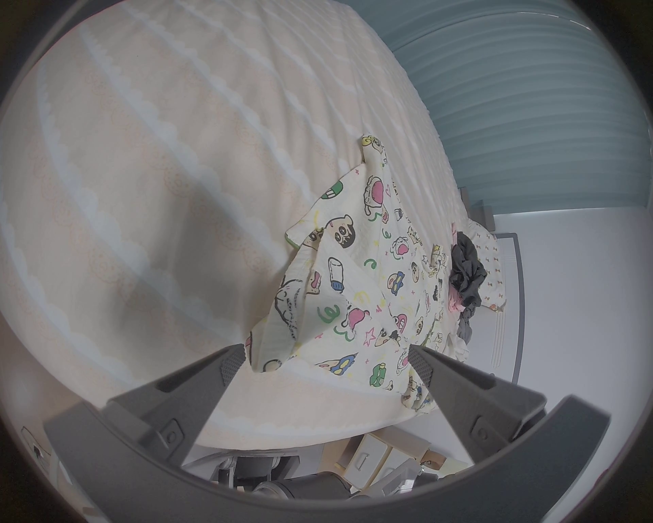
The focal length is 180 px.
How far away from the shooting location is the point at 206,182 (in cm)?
11.6

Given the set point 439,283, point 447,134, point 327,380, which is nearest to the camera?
point 327,380

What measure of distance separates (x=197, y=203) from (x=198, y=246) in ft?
0.109

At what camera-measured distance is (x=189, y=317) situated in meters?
0.106

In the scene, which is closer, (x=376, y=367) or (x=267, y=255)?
(x=267, y=255)

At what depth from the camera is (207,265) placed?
0.117 m

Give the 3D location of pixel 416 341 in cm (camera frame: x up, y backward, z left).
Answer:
(-19.2, -37.2, -21.6)

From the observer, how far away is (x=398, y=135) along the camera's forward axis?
36.4 cm

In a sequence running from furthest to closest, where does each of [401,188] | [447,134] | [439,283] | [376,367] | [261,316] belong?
1. [447,134]
2. [439,283]
3. [401,188]
4. [376,367]
5. [261,316]

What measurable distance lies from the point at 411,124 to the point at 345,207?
53.6 cm

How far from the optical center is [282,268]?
16.0 cm

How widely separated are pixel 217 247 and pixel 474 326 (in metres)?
1.538

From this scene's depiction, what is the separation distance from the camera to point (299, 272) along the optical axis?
14.6cm

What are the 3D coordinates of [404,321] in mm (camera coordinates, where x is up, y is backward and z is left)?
(-113, -308, -148)

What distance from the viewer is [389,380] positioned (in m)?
0.286

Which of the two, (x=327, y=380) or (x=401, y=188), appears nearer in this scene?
(x=327, y=380)

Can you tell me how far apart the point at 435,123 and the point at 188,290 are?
1709mm

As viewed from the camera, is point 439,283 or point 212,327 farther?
point 439,283

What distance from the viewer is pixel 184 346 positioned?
0.101 m

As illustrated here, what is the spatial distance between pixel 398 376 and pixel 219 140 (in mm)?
455

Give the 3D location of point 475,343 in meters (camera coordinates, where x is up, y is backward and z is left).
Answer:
(-0.577, -0.940, -1.054)

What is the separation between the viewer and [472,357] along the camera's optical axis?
90.5 cm

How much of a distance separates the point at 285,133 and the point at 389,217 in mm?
204
